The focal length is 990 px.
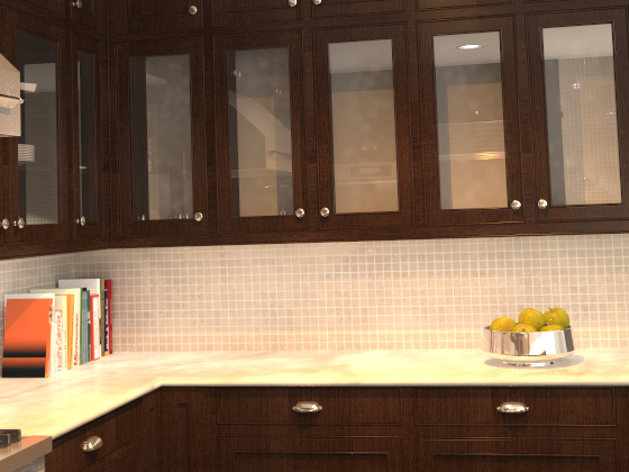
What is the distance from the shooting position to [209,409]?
3.42m

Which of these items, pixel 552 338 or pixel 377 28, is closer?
pixel 552 338

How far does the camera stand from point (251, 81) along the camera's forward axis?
3.67 m

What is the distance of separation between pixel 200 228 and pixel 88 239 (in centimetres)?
41

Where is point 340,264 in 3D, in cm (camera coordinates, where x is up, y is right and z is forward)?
(-11, 10, 392)

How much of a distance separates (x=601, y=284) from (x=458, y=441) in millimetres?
900

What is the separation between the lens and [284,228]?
12.0ft

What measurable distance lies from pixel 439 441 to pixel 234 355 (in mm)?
976

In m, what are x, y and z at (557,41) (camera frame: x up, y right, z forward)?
(0.68, 0.86, 3.43)

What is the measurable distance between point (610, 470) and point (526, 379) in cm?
37

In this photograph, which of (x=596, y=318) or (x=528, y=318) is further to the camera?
(x=596, y=318)

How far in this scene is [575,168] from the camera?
3.43 m

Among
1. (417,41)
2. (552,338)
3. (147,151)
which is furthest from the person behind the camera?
(147,151)

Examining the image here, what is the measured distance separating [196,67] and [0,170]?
37.5 inches

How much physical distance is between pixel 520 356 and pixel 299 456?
2.63 ft

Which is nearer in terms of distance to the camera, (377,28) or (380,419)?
(380,419)

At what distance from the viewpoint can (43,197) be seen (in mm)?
3311

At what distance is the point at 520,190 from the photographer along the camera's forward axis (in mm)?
3471

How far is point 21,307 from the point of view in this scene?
3.58 metres

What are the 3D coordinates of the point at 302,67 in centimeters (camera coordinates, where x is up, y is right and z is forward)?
(62, -4, 363)

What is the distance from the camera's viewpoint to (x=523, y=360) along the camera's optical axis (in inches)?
130

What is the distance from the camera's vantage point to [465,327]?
3.83m

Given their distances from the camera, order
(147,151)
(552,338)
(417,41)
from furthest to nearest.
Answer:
(147,151), (417,41), (552,338)
